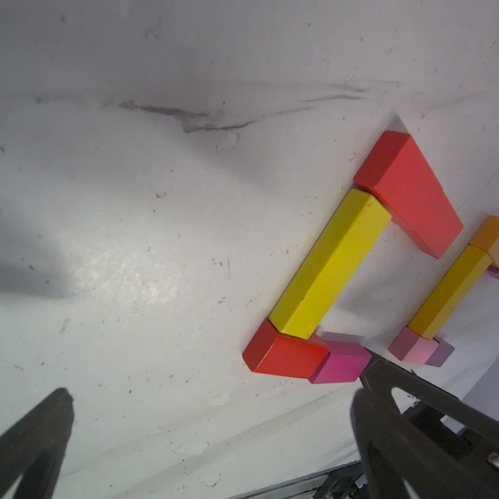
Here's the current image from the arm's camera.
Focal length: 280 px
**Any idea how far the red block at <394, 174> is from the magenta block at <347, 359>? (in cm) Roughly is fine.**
About 14cm

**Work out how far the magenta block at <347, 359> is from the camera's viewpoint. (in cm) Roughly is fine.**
About 22cm

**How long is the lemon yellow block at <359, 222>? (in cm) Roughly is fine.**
About 9cm

